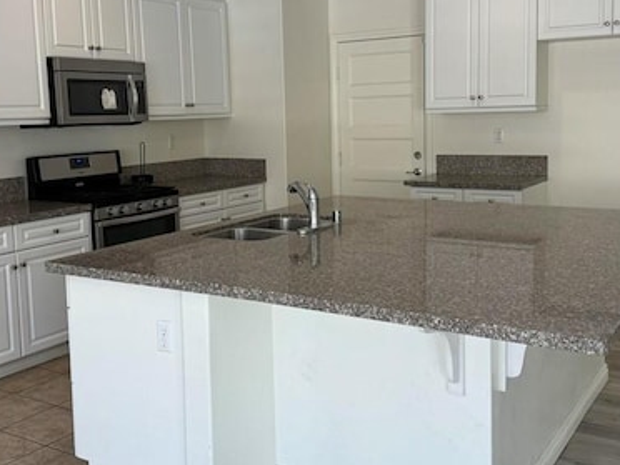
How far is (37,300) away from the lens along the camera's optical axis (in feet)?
12.9

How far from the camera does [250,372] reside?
252 centimetres

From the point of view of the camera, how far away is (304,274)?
88.0 inches

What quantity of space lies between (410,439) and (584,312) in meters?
0.84

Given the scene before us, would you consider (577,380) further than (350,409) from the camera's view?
Yes

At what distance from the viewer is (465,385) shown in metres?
2.23

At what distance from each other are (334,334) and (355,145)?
3.66 metres

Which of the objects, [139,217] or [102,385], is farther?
[139,217]

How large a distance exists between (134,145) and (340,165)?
68.1 inches

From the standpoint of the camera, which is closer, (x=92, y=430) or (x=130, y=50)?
(x=92, y=430)

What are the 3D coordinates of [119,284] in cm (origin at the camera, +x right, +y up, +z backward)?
(-66, -18, -253)

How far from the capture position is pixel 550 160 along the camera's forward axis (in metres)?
5.12

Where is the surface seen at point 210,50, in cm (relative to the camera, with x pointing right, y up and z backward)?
(-74, 135, -535)

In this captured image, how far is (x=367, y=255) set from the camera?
2.47 meters

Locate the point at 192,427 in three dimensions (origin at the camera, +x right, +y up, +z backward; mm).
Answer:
(-382, -630, -2412)

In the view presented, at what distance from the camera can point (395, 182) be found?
582cm

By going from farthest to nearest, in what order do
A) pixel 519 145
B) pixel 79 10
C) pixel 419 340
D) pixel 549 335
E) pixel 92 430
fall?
pixel 519 145 > pixel 79 10 > pixel 92 430 > pixel 419 340 > pixel 549 335

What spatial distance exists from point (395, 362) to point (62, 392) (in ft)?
6.72

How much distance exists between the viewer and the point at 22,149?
4.41 metres

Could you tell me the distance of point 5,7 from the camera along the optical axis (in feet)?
12.7

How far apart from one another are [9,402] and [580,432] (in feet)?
8.61

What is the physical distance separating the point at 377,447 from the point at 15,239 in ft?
7.53

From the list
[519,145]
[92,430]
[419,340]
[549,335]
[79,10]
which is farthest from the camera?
[519,145]
